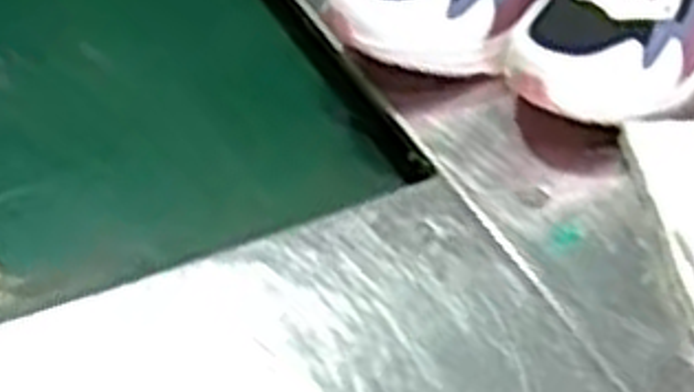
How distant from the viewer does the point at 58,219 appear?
0.84m

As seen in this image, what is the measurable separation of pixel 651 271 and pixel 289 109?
0.24 metres

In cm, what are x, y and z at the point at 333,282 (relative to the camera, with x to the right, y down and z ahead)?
(-0.7, 4.5, 76.6)

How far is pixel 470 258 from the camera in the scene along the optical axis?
0.78 m

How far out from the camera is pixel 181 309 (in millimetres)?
749

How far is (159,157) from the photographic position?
877mm

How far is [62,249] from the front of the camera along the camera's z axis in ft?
2.71

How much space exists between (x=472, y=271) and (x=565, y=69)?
13.6 cm

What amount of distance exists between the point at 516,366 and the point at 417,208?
0.12 meters

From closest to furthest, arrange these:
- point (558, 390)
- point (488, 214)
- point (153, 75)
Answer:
point (558, 390) → point (488, 214) → point (153, 75)

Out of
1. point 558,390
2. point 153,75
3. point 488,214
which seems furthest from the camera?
point 153,75

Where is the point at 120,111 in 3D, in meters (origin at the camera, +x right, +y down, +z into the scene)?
(-0.139, -0.052, 0.911)

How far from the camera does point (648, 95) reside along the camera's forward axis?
0.84 metres

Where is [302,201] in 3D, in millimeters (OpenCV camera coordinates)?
(-25, 3, 848)

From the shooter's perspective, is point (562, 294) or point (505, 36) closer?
point (562, 294)

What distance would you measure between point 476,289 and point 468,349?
1.50 inches

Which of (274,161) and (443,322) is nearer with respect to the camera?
(443,322)

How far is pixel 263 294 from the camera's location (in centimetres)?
75.5

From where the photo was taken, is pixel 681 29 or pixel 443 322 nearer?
pixel 443 322

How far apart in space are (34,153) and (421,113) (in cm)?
23.2

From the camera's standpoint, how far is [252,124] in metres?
0.89

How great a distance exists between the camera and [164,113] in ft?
2.96

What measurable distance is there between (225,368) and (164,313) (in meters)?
0.05
